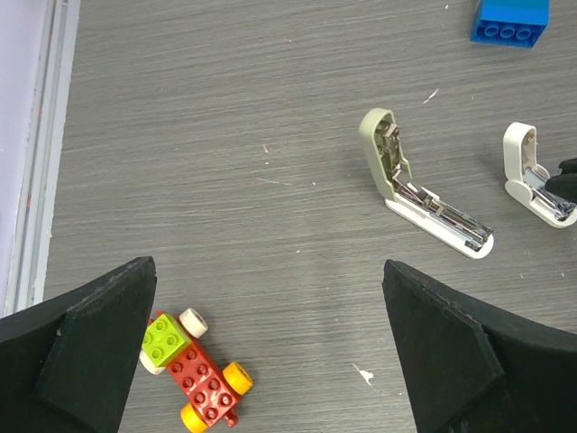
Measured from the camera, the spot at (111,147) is 441 millimeters away.
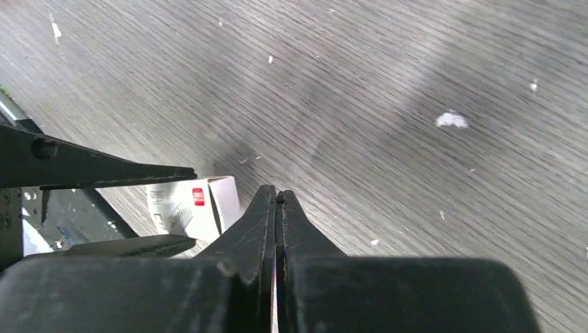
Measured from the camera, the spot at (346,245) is 176 millimeters away.
